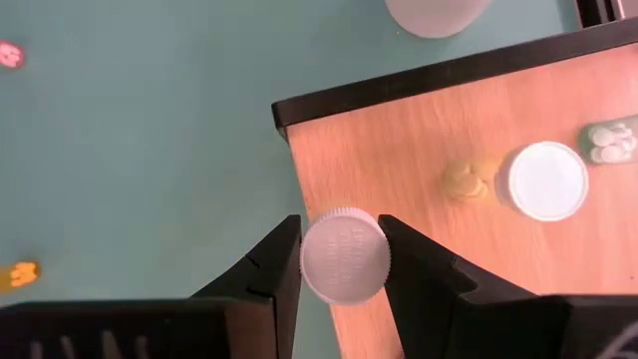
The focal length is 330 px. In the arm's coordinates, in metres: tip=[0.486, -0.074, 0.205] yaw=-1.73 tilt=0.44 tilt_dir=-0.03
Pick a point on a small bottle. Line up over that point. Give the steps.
Small bottle: at (343, 255)
Going straight down, the gripper lands at: (347, 234)
Error right in the image ≈ -0.002 m
Error up in the image ≈ -0.004 m
Image right, in the arm's axes = (cos(yaw), sin(yaw)) = (cos(-1.73), sin(-1.73)) = (-0.159, -0.987)
Image up, in the arm's axes = (-sin(yaw), cos(yaw)) = (0.987, -0.159)
Move = error right * image right + error up * image up = -0.002 * (-0.159, -0.987) + (-0.004) * (0.987, -0.159) = (-0.004, 0.003) m
Target = tip + move = (0.486, -0.074) + (-0.004, 0.003) = (0.482, -0.071) m
Distance to move = sqrt((-0.004)^2 + 0.003^2) = 0.005 m
Lined up before moving (within 0.02 m)? 0.005 < 0.02, so yes
